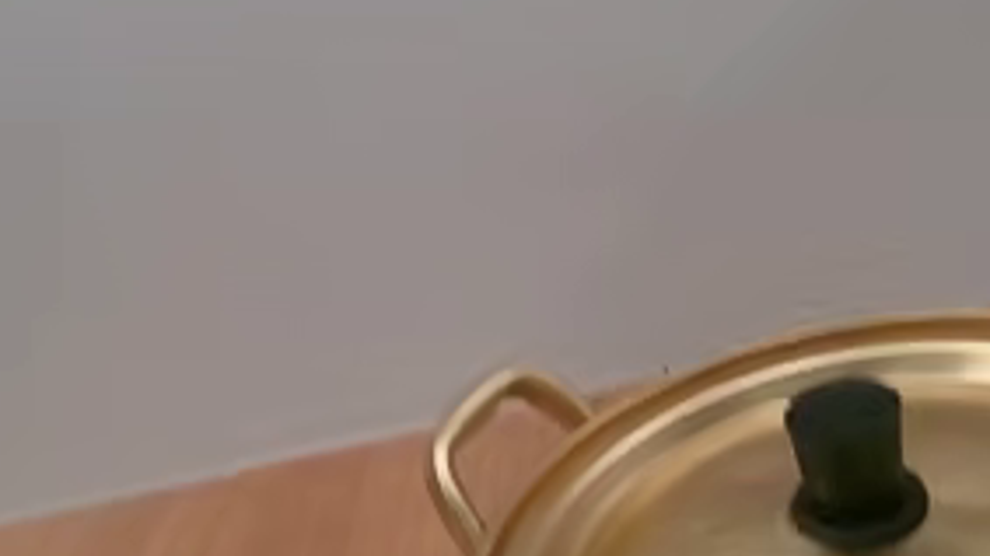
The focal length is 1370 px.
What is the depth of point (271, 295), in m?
0.50
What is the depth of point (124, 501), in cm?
54.0
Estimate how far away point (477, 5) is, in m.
0.45
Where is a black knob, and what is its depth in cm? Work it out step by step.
Position in the image: (862, 498)
Opposite edges: (829, 383), (869, 546)
Apparent size = √((869 − 829)² + (546 − 383)²) = 168 px
Real size ≈ 3.2 cm
Depth = focal length × real size ÷ apparent size = 1370 × 3.2 ÷ 168 = 26.1 cm
